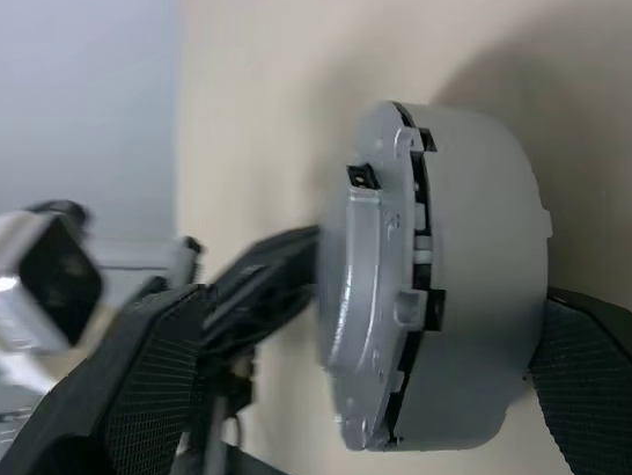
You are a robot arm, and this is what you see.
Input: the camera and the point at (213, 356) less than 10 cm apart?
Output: Nope.
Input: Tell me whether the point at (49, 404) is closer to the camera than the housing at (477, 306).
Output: Yep.
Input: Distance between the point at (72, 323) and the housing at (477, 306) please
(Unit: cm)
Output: ~13.3 cm
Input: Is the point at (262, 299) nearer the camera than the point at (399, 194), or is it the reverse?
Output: That's the point at (399, 194).
